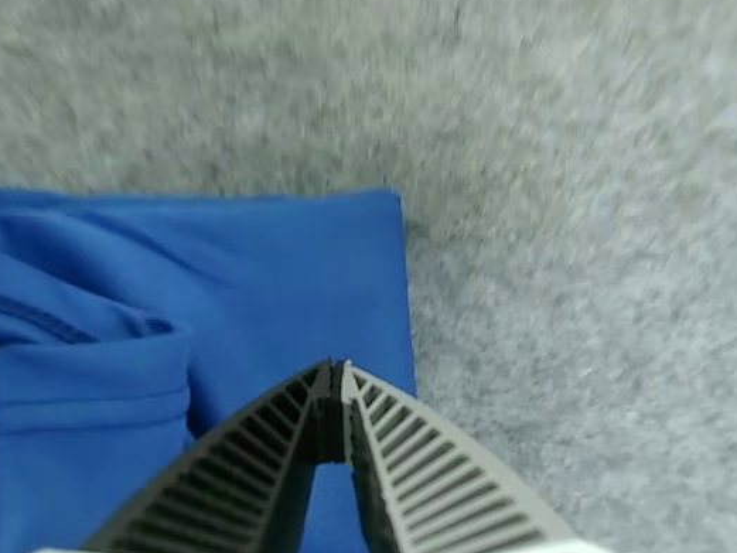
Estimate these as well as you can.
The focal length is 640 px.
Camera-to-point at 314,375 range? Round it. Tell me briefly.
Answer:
About 5 in from the camera.
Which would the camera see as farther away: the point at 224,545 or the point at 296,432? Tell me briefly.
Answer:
Looks like the point at 296,432.
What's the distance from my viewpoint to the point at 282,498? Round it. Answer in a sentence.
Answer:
The camera is 4 in from the point at 282,498.
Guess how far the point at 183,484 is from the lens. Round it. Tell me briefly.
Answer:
About 4 in from the camera.
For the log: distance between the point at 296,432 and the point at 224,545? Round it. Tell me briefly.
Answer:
Somewhere around 1 in.
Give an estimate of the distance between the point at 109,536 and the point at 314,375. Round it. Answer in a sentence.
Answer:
That's roughly 2 in.
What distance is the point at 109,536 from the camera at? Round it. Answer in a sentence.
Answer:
It's 3 in away.
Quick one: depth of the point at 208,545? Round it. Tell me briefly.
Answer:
3 in, roughly.
